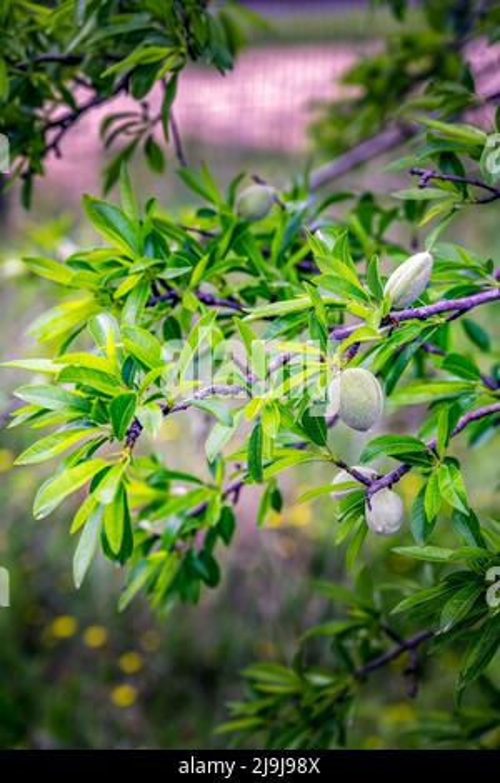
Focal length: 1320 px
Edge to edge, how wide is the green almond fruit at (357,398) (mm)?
Around 30 millimeters, I'd say.
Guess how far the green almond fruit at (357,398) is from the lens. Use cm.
It's 63.7 centimeters away.
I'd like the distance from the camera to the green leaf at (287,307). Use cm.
It's 65.9 centimeters away.
